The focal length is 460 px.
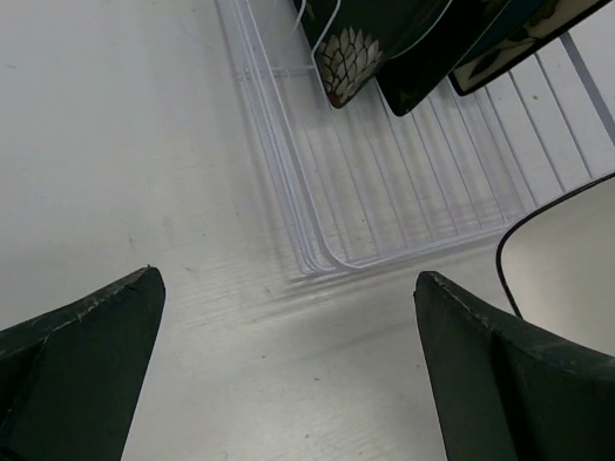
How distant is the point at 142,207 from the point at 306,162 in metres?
0.150

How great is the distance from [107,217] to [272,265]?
0.136 metres

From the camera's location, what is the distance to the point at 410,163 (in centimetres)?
46.2

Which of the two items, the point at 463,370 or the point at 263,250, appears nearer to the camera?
the point at 463,370

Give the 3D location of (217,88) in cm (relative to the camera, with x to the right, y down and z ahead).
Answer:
(-8.1, -12.8, 41.4)

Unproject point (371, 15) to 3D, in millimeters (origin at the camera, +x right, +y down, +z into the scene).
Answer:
(50, -169, 361)

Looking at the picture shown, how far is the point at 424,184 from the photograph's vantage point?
46.1 cm

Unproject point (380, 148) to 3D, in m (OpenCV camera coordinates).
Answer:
(0.072, -0.081, 0.455)

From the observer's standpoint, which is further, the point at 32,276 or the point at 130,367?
the point at 32,276

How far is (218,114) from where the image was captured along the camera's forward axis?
1.338 ft

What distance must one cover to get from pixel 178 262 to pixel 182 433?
12.6 centimetres

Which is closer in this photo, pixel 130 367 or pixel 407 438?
pixel 130 367

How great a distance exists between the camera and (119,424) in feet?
0.386

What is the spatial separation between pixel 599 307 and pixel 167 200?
11.88 inches

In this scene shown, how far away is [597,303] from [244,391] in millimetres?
245

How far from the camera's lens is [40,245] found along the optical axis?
0.332m

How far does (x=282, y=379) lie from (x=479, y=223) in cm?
25.4

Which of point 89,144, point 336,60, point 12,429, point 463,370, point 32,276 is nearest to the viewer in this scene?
point 12,429

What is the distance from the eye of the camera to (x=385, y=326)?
0.405m

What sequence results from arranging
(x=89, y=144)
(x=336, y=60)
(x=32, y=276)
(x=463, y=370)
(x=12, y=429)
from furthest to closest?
(x=336, y=60) → (x=89, y=144) → (x=32, y=276) → (x=463, y=370) → (x=12, y=429)

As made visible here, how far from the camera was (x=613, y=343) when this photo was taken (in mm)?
222

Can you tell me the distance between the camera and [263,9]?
0.455 m

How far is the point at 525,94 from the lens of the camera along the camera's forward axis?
0.547m
